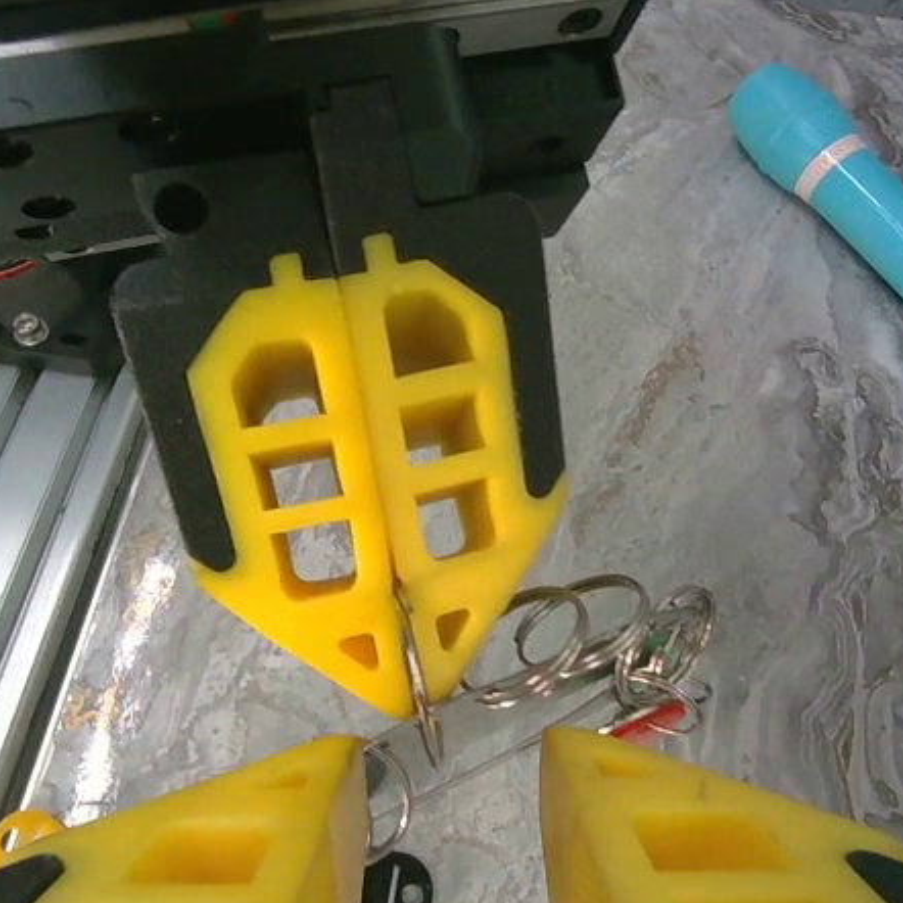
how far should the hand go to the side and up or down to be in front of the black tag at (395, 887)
left: 16 millimeters and down: 139 millimeters
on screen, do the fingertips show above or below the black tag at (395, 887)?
above
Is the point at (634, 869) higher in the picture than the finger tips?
no
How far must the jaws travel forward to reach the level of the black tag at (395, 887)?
90 millimeters
